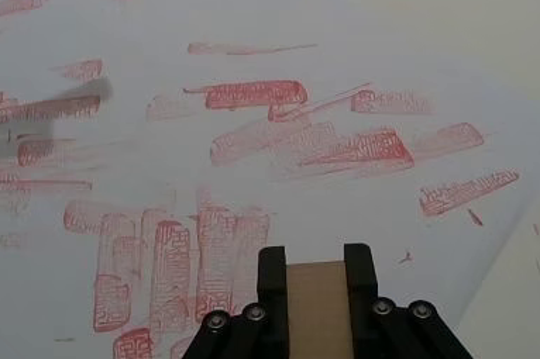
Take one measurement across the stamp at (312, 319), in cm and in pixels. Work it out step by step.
Actual span ≈ 1.7 cm
Edge pixels: (287, 321), (349, 317)
Span in the image = √((349 − 287)² + (321 − 317)²) = 62 px
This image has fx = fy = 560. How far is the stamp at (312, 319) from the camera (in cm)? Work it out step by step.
Depth = focal length × actual span / span in the image = 560 × 1.7 / 62 = 15.4 cm
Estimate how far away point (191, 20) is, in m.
0.24
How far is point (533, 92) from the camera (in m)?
0.22
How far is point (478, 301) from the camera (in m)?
0.18
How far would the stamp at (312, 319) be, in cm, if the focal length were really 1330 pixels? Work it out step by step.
Depth = focal length × actual span / span in the image = 1330 × 1.7 / 62 = 36.5 cm
